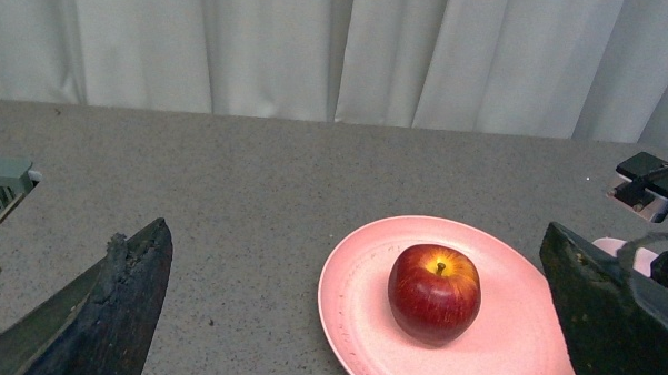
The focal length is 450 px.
Input: need to line up on the apple at column 435, row 281, how much each way
In centimetres, please. A rough figure will do.
Output: Right by 9 cm / down by 20 cm
Input: need to line up on the plate at column 508, row 364, how much each way
In centimetres, please. A rough figure will do.
Output: Right by 16 cm / down by 28 cm
Input: fingertips to the plate at column 508, row 364, forward component along the tool axis only in centimetres? A rough figure will do.
Output: 16 cm
